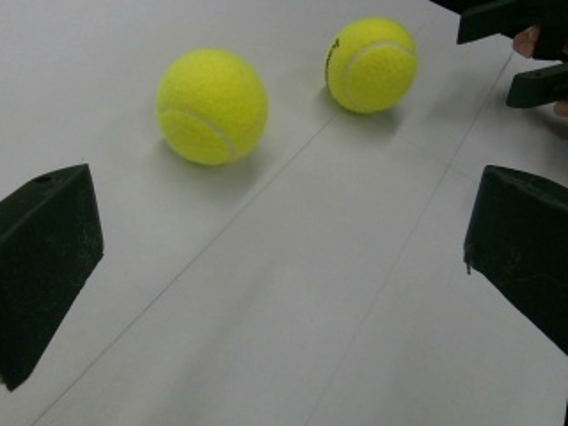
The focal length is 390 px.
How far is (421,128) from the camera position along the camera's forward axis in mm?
320

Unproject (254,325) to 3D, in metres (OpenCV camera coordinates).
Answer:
(-0.015, 0.057, 0.193)

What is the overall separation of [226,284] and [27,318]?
14.0 cm

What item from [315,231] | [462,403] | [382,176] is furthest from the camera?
[382,176]

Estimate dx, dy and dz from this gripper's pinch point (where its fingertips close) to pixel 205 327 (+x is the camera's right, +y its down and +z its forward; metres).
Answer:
(-0.037, 0.061, 0.079)

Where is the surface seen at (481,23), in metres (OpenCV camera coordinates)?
(0.151, -0.145, 0.304)

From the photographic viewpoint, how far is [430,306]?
22.5cm

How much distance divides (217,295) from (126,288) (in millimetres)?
45

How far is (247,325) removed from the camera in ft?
0.632

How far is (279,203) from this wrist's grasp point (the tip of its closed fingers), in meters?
0.134

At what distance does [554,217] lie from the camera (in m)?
0.072

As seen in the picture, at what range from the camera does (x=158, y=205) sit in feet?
0.721

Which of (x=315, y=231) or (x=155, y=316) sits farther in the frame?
(x=315, y=231)

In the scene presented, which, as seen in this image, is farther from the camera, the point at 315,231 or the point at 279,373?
the point at 315,231

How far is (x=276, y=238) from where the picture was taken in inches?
8.92

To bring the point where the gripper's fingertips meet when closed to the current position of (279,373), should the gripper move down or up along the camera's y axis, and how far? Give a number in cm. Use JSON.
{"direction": "down", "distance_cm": 8.1}

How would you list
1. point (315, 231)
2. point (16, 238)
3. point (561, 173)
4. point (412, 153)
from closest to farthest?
point (16, 238) → point (315, 231) → point (412, 153) → point (561, 173)

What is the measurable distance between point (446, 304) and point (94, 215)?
20.4 centimetres

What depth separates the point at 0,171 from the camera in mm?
206

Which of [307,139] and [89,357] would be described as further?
[307,139]

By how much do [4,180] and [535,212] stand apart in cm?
24.1

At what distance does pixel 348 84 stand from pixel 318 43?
0.357ft

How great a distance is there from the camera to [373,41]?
0.860 ft

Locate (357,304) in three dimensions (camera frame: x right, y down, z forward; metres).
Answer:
(0.040, 0.050, 0.215)

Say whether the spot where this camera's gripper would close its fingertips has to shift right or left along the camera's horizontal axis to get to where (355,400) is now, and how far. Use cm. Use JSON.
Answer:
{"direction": "right", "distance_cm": 3.6}

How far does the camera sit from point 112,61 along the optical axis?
0.918ft

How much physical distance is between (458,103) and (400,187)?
0.134 meters
